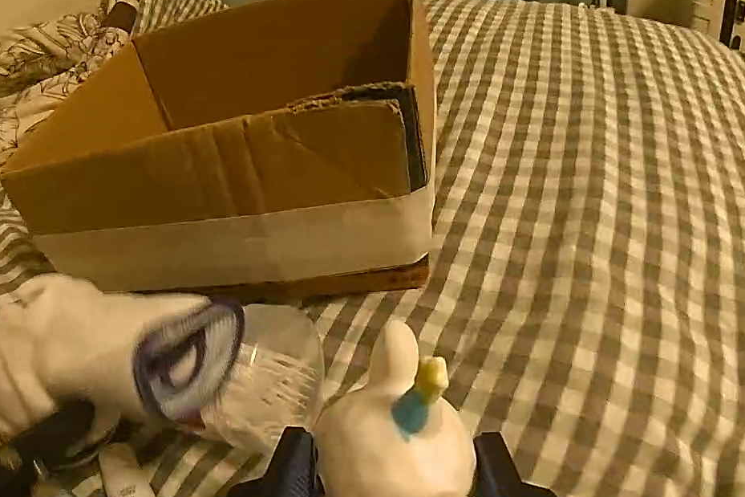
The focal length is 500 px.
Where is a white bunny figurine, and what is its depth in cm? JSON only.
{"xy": [393, 484], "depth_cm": 9.0}
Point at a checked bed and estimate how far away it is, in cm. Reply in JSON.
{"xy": [674, 257], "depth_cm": 22.8}
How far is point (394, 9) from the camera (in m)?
0.29
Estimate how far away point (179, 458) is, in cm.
21.2
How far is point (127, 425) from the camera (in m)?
0.22
